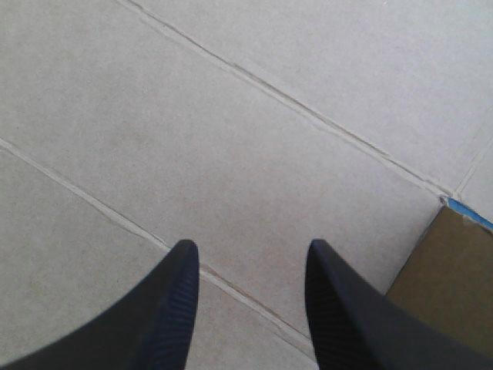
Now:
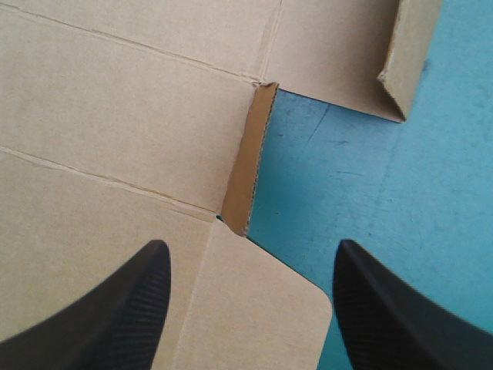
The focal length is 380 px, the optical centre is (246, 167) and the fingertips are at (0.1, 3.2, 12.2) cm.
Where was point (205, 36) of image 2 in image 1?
[390, 113]
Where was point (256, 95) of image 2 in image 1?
[440, 215]
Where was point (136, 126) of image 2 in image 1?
[258, 208]
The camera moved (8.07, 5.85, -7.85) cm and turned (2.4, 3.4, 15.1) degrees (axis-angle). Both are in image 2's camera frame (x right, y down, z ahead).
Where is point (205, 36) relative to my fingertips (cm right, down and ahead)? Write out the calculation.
Match in image 1: (390, 113)
Lens distortion: small
With the camera's turn undone = (390, 113) rotated by (-2.4, -3.4, -15.1) degrees = (348, 98)
Disparity in x = 348 - 205 = 143 px
Pixels from centre = 348 - 246 = 102 px
Depth = (focal length * move right - pixels from centre * move ahead) / disparity = (380 * 8.07 - 102 * (-7.85)) / 143 = (3066.6 - (-800.7)) / 143 = 3867.3 / 143 = 27.0 cm
Right of the camera = (x - centre x) * depth / focal length = (205 - 246) * 27.0 / 380 = -2.9 cm
Down from the camera = (y - centre y) * depth / focal length = (36 - 167) * 27.0 / 380 = -9.3 cm
From the fingertips = (right, down, depth) - fingertips = (-2.9, -9.3, 27.0) - (0.1, 3.2, 12.2) = (-3.0, -12.5, 14.8) cm
Is that point where the fingertips would close? no
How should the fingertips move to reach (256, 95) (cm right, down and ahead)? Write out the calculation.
Match in image 1: (440, 215)
Lens distortion: small
With the camera's turn undone = (440, 215) rotated by (-2.4, -3.4, -15.1) degrees = (421, 181)
Disparity in x = 421 - 256 = 165 px
Pixels from centre = 421 - 246 = 175 px
Depth = (focal length * move right - pixels from centre * move ahead) / disparity = (380 * 8.07 - 175 * (-7.85)) / 165 = (3066.6 - (-1373.75)) / 165 = 4440.35 / 165 = 26.9 cm
Right of the camera = (x - centre x) * depth / focal length = (256 - 246) * 26.9 / 380 = 0.7 cm
Down from the camera = (y - centre y) * depth / focal length = (95 - 167) * 26.9 / 380 = -5.1 cm
From the fingertips = (right, down, depth) - fingertips = (0.7, -5.1, 26.9) - (0.1, 3.2, 12.2) = (0.6, -8.3, 14.7) cm
Is that point where the fingertips would close? no
